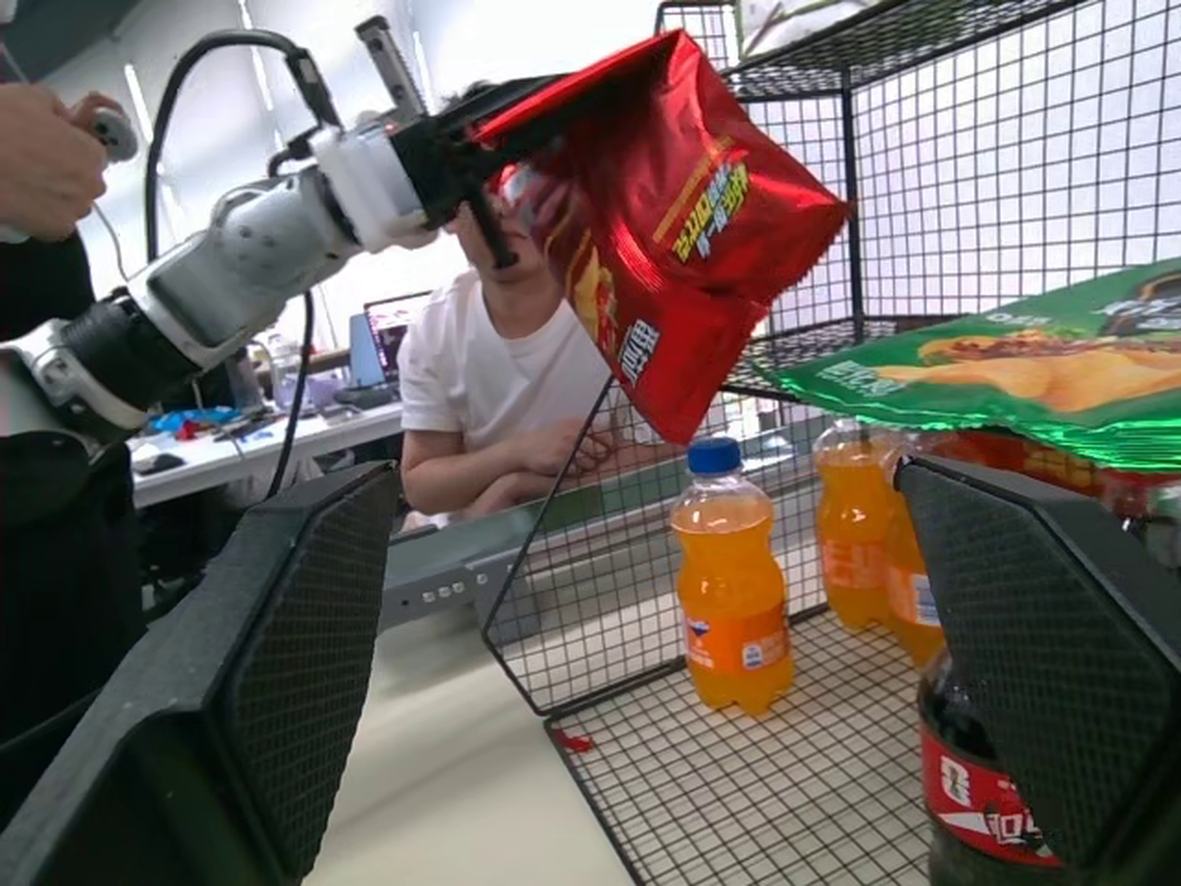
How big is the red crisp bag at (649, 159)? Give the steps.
Physical size ~ 12.1 cm
Edge pixels: (593, 67), (752, 327)
Size in the image = sqrt((752 - 593)**2 + (327 - 67)**2) = 305 px
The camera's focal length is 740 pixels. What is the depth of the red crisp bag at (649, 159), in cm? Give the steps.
Depth = focal length * physical size / size in the image = 740 * 12.1 / 305 = 29.4 cm
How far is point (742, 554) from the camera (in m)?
0.390
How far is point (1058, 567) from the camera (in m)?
0.069
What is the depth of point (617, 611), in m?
0.570
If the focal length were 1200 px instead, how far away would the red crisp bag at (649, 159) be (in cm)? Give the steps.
Depth = focal length * physical size / size in the image = 1200 * 12.1 / 305 = 47.6 cm
